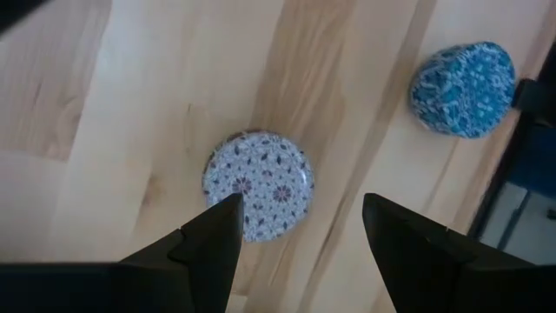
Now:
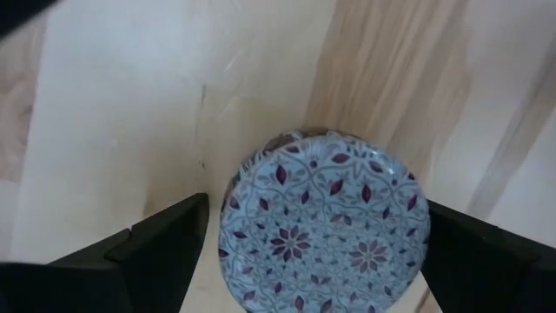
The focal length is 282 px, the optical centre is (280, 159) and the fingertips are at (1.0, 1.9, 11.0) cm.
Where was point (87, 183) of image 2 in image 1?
[113, 162]
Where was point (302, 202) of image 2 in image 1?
[247, 164]
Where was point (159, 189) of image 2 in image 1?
[161, 165]
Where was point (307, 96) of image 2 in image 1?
[251, 110]
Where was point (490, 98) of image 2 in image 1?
[357, 116]
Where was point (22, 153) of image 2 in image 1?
[71, 144]
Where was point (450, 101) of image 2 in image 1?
[335, 116]
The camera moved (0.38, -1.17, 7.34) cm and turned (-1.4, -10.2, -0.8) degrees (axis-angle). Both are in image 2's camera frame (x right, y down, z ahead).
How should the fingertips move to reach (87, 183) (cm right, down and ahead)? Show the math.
Same point in image 1: (113, 162)
Lens distortion: small
With the camera's turn undone = (113, 162) rotated by (1.4, 10.2, 0.8) degrees = (175, 153)
Shift in x = 175 - 87 = 88 px
Pixels from centre = 175 - 280 = -105 px
Depth = (focal length * move right - pixels from centre * move ahead) / shift = (282 * 0.38 - (-105) * 7.34) / 88 = (107.16 - (-770.7)) / 88 = 877.86 / 88 = 10.0 cm
Right of the camera = (x - centre x) * depth / focal length = (87 - 280) * 10.0 / 282 = -6.8 cm
Down from the camera = (y - centre y) * depth / focal length = (183 - 159) * 10.0 / 282 = 0.9 cm
From the fingertips = (right, down, depth) - fingertips = (-6.8, 0.9, 10.0) - (1.0, 1.9, 11.0) = (-7.8, -1.0, -1.0) cm
If I closed now, would that point be between the fingertips? no
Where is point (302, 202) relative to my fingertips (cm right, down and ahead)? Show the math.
Same point in image 1: (247, 164)
Lens distortion: small
With the camera's turn undone = (247, 164) rotated by (1.4, 10.2, 0.8) degrees = (297, 157)
Shift in y = 157 - 202 = -45 px
Pixels from centre = 157 - 159 = -2 px
Depth = (focal length * move down - pixels from centre * move ahead) / shift = (282 * (-1.17) - (-2) * 7.34) / (-45) = (-329.94 - (-14.68)) / (-45) = -315.26 / (-45) = 7.0 cm
Right of the camera = (x - centre x) * depth / focal length = (302 - 280) * 7.0 / 282 = 0.5 cm
Down from the camera = (y - centre y) * depth / focal length = (202 - 159) * 7.0 / 282 = 1.1 cm
From the fingertips = (right, down, depth) - fingertips = (0.5, 1.1, 7.0) - (1.0, 1.9, 11.0) = (-0.5, -0.8, -4.0) cm
If I closed now, would that point be between the fingertips? no
